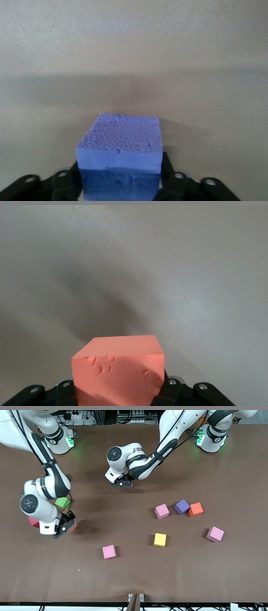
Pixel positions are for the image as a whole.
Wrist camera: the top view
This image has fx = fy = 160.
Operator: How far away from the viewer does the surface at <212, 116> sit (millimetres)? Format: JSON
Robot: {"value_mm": 154}
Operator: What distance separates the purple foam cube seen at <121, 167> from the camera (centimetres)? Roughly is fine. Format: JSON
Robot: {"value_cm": 11}
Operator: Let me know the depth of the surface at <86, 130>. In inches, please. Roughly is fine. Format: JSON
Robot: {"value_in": 7}
